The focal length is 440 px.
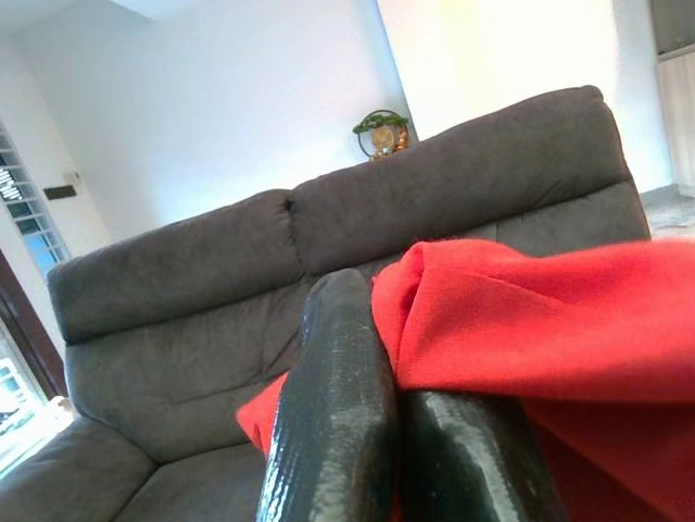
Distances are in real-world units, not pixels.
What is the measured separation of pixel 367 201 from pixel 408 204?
3.32 inches

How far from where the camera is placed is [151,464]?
998mm

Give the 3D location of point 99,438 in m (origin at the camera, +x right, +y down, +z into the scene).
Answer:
(-0.564, 0.395, 0.983)

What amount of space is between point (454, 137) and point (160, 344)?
0.792 metres

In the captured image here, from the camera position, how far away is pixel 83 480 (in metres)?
0.888

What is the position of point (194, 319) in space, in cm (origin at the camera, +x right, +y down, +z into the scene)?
(-35.8, 13.1, 101.2)

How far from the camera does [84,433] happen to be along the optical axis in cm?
100.0

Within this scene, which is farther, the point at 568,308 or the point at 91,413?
the point at 91,413

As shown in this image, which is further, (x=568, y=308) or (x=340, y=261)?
(x=340, y=261)

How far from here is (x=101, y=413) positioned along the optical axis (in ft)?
3.344

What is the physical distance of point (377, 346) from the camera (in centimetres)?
6.1

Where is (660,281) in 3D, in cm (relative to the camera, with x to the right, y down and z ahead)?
(4.3, 0.3, 6.1)

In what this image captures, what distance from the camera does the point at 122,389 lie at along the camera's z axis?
1.007 metres

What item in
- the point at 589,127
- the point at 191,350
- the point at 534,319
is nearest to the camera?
the point at 534,319

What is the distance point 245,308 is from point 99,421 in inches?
17.56

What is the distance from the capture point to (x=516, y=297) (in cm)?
6.1

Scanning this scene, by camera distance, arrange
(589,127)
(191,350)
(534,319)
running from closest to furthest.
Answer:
(534,319), (589,127), (191,350)

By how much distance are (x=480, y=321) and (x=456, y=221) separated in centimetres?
85.7

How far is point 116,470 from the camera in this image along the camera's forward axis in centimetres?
93.6

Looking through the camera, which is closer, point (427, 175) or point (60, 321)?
point (427, 175)

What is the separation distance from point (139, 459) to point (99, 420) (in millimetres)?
142

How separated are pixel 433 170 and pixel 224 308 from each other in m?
0.552

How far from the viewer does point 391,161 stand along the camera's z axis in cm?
90.9
